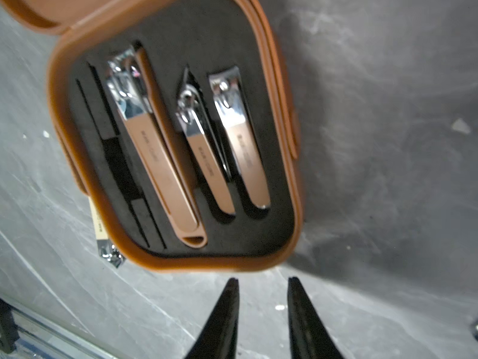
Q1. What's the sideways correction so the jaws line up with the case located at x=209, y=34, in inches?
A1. left: 0.6 inches

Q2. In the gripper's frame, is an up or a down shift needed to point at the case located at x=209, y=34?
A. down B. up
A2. B

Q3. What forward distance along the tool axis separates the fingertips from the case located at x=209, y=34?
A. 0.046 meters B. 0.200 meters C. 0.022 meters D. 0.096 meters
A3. C

